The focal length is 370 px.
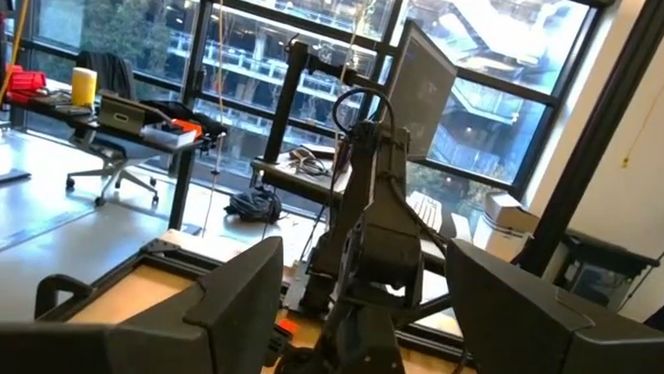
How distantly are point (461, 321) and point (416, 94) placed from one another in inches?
44.27

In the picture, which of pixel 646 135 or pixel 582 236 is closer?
pixel 646 135

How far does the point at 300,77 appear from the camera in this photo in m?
1.197

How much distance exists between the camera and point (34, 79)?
217.9cm

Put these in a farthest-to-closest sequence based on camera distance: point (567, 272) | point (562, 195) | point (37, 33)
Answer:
point (37, 33)
point (567, 272)
point (562, 195)

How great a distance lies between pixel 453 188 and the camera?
3.515m

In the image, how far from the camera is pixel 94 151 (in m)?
2.981

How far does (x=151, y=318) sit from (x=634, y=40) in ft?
2.446

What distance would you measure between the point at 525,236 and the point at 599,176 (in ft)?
2.272

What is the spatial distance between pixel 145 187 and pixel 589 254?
3.737 meters

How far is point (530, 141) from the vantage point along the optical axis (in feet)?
10.990

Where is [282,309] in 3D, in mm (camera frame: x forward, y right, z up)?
(736, -99, -245)

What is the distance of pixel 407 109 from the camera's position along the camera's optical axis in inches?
44.59

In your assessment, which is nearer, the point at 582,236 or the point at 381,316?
the point at 381,316

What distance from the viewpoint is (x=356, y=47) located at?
134.53 inches

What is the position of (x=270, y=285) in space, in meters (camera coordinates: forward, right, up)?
(0.089, -0.015, -0.024)

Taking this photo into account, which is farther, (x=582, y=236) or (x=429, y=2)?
(x=429, y=2)

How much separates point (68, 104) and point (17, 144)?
205.9 cm

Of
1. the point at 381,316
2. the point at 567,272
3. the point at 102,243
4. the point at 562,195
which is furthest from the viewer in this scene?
the point at 567,272

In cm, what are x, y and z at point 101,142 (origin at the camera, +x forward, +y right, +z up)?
(293.6, -185.1, 35.7)

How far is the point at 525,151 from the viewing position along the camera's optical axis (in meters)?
3.377

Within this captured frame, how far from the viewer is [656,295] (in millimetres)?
2829

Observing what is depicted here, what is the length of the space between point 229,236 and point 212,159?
1015 mm
